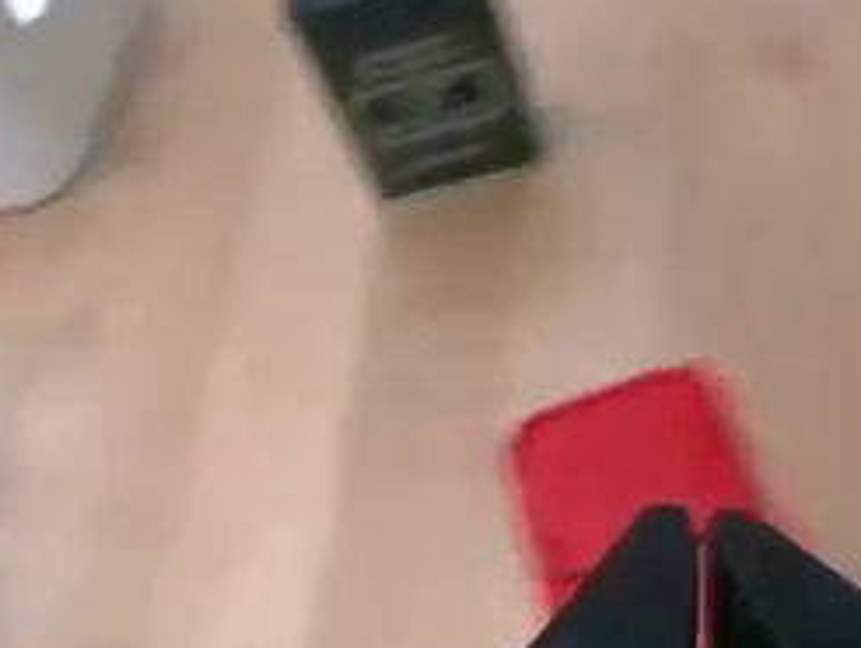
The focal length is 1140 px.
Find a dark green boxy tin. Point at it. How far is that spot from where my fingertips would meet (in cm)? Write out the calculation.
Where the fingertips would meet: pixel (692, 577), depth ≈ 11.0 cm
Dark green boxy tin: pixel (407, 57), depth ≈ 32.7 cm
Ahead = object depth - fingertip depth = 32.7 - 11.0 = 21.7 cm
Right of the fingertips ≈ -6.2 cm
Down from the fingertips ≈ -11.2 cm
Distance = sqrt(ahead^2 + right^2 + down^2) = sqrt(21.7^2 + (-6.2)^2 + (-11.2)^2) = 25.2 cm
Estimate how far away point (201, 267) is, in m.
0.378
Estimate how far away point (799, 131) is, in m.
0.361
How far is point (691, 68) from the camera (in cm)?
38.4
